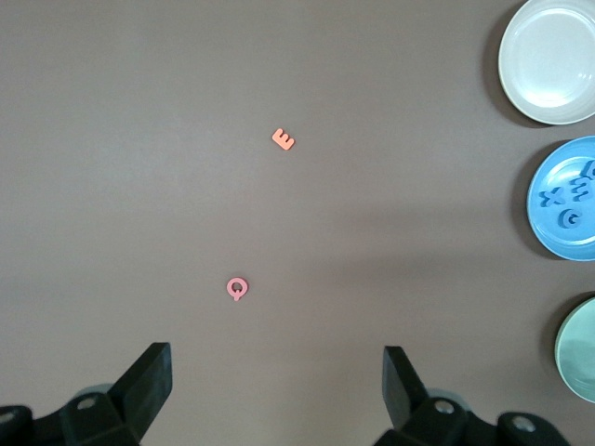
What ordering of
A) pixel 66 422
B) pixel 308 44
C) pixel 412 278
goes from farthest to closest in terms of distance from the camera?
pixel 412 278 > pixel 308 44 > pixel 66 422

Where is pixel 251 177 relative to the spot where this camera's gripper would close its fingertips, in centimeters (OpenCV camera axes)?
(-6.7, -14.0, 40.9)

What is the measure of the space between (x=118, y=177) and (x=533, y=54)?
2.221ft

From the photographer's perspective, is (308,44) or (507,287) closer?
(308,44)

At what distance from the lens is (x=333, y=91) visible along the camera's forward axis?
559mm

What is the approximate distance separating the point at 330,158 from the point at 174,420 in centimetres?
52.3

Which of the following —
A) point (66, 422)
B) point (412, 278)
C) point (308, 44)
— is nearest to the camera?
point (66, 422)

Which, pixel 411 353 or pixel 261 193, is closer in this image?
pixel 261 193

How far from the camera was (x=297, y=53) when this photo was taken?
55.1 centimetres

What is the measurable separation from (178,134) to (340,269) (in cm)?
33.7

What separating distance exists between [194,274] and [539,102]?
0.616 metres

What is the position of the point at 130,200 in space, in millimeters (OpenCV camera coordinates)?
(-272, -43, 574)

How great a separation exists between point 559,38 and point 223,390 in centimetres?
78.4

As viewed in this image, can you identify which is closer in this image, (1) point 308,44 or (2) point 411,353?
(1) point 308,44

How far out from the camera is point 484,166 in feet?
1.898

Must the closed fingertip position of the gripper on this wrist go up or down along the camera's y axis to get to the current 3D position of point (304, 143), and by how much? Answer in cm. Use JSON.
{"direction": "up", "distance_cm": 19.4}

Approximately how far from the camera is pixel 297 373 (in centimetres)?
61.6

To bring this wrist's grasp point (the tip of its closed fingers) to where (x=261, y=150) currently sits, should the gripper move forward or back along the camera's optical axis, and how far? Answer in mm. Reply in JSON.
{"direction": "forward", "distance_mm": 404}

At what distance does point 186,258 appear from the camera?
58.8 cm

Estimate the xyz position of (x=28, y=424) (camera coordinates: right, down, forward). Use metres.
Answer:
(-0.076, 0.055, 0.100)

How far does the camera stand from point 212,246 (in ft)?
1.923

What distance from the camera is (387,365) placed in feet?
0.467

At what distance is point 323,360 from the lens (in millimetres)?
614

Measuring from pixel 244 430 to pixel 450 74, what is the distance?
2.248 feet

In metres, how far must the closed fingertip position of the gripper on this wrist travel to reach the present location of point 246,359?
0.482

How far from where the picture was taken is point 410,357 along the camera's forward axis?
61.6 centimetres

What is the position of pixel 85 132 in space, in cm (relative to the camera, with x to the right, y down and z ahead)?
(-33.6, -14.8, 55.9)
